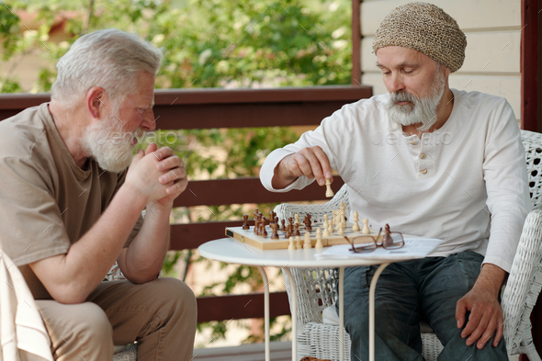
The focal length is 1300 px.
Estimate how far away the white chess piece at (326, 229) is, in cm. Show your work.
Endpoints: (326, 220), (326, 236)
True size ≈ 3.8 cm
Apparent size = 236 - 220 = 16 px
Depth = focal length · true size / apparent size = 1300 · 3.8 / 16 = 308.8 cm
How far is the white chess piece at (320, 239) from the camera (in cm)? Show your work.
Endpoints: (316, 229), (323, 247)
True size ≈ 4.5 cm
Apparent size = √((323 - 316)² + (247 - 229)²) = 19 px
Depth = focal length · true size / apparent size = 1300 · 4.5 / 19 = 307.9 cm
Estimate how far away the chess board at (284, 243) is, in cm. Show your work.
Endpoints: (225, 235), (347, 243)
True size ≈ 28.4 cm
Apparent size = √((347 - 225)² + (243 - 235)²) = 122 px
Depth = focal length · true size / apparent size = 1300 · 28.4 / 122 = 302.6 cm
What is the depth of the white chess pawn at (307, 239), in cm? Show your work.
Endpoints: (306, 231), (307, 249)
True size ≈ 4.1 cm
Apparent size = √((307 - 306)² + (249 - 231)²) = 18 px
Depth = focal length · true size / apparent size = 1300 · 4.1 / 18 = 296.1 cm
